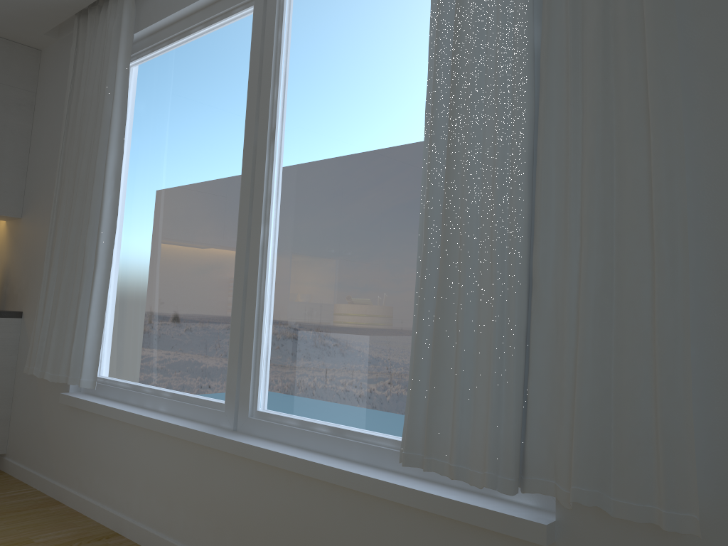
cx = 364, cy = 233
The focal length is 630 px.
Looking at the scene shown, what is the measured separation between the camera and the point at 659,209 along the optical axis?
139 cm

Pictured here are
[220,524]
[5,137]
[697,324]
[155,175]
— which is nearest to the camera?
[697,324]

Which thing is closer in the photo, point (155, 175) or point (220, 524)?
point (220, 524)

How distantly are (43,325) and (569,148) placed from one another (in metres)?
2.98

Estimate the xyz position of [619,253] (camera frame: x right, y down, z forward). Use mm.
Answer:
(590, 47, 1452)

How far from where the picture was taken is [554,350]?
1.52 metres

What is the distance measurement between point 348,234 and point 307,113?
560 mm

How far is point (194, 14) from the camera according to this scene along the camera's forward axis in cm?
310

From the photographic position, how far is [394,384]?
6.68ft

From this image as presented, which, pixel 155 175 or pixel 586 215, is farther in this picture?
pixel 155 175

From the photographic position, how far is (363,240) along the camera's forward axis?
2207 mm

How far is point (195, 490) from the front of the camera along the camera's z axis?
2512 mm

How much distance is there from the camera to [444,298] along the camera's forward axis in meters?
1.71

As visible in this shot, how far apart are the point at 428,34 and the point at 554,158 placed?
77 centimetres

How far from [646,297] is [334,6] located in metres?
1.66

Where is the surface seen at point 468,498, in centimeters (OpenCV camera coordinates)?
(28, 72, 170)

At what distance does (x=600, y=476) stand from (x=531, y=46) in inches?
42.0

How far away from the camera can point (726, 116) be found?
140cm

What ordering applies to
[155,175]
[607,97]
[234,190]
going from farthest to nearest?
1. [155,175]
2. [234,190]
3. [607,97]

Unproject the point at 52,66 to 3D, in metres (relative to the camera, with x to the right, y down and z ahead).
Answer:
(-2.03, -1.09, 4.10)

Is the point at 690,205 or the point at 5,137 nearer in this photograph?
the point at 690,205

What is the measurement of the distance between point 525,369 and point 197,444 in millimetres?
1545

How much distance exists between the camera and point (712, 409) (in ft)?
4.42
